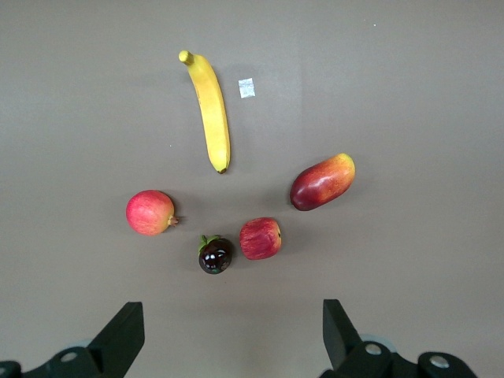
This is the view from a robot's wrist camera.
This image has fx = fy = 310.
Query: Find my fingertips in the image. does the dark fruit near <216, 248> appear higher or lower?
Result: higher
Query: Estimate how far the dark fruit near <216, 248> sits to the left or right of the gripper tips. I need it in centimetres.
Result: 5.6 cm left
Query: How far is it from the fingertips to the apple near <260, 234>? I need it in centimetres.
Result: 33.8 cm
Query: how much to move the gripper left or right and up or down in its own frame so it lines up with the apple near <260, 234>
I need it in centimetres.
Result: 1.9 cm right, 3.6 cm down
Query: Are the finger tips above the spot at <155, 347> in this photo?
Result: yes
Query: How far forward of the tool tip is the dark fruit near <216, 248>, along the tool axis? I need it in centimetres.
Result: 35.7 cm
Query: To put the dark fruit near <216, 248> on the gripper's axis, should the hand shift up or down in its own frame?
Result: down
